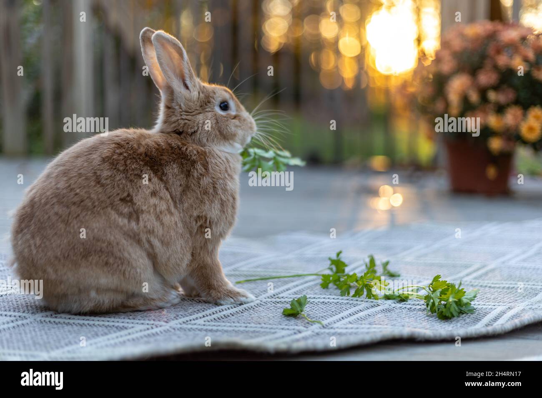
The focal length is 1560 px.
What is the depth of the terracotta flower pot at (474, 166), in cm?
306.4
